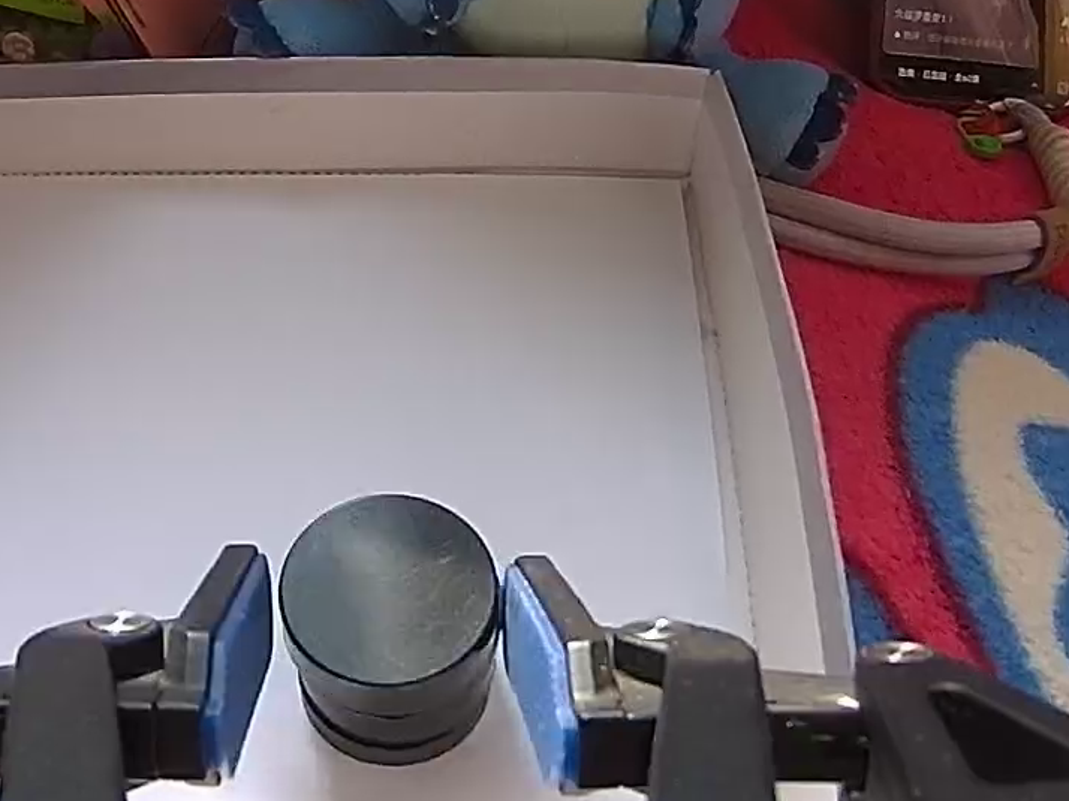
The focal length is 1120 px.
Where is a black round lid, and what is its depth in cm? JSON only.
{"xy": [391, 584], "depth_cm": 16.5}
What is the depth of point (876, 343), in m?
0.238
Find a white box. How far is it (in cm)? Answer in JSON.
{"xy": [101, 328], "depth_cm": 25.0}
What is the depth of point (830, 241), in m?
0.256
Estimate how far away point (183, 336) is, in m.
0.248
